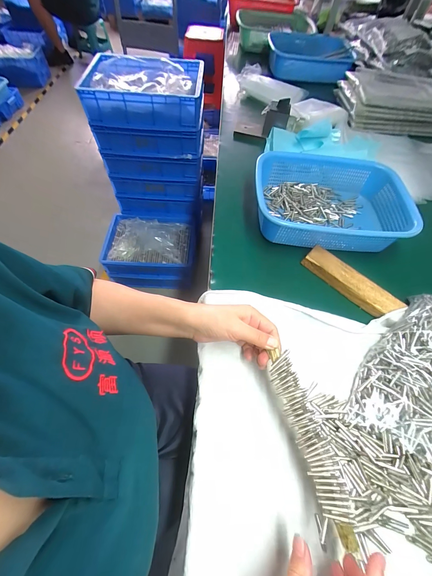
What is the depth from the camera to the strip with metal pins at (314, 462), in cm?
26.7
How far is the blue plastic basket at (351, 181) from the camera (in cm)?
48.0
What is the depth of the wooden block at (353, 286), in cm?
42.0
